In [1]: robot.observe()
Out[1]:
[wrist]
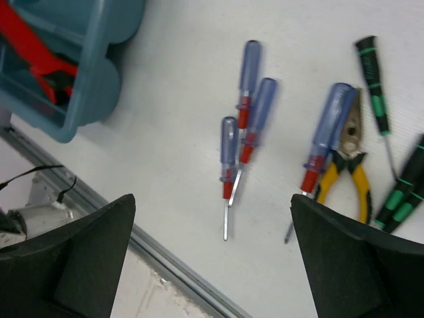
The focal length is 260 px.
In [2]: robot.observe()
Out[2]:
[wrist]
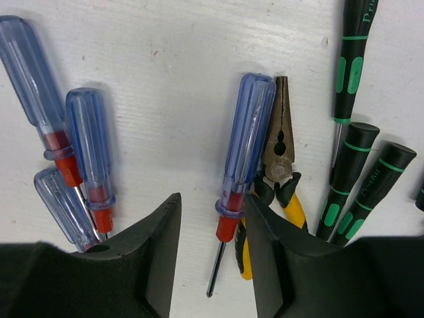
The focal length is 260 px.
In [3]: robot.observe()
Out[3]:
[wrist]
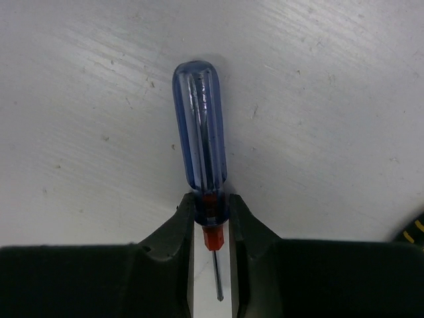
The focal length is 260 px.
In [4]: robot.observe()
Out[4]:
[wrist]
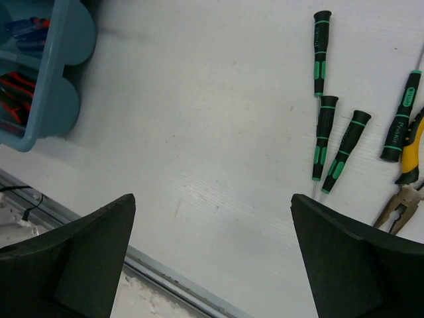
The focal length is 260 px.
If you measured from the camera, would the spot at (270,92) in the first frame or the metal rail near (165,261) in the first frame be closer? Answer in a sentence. Between the spot at (270,92) in the first frame and the metal rail near (165,261) in the first frame, the lens is nearest to the spot at (270,92) in the first frame.
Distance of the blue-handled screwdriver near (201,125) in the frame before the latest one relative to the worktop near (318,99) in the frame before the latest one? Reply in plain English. Straight-line distance, the worktop near (318,99) in the frame before the latest one to the blue-handled screwdriver near (201,125) in the frame before the latest one: 5.6 cm.
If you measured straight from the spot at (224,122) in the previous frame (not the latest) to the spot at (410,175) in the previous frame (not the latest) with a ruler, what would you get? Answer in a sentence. In the real scene, the spot at (224,122) in the previous frame (not the latest) and the spot at (410,175) in the previous frame (not the latest) are separated by 10.3 cm, point to point.
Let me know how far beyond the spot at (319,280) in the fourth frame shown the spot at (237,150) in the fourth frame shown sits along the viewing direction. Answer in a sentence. Measured from the camera, the spot at (237,150) in the fourth frame shown sits behind the spot at (319,280) in the fourth frame shown by 23.5 cm.
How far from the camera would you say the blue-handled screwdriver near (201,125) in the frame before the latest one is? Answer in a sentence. Relative to the camera, the blue-handled screwdriver near (201,125) in the frame before the latest one sits at a depth of 11.5 cm.
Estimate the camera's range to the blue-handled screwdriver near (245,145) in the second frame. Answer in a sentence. Seen from the camera, the blue-handled screwdriver near (245,145) in the second frame lies at a depth of 13.4 cm.
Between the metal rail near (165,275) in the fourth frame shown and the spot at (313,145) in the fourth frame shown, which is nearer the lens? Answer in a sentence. Of the metal rail near (165,275) in the fourth frame shown and the spot at (313,145) in the fourth frame shown, the one nearer the lens is the spot at (313,145) in the fourth frame shown.
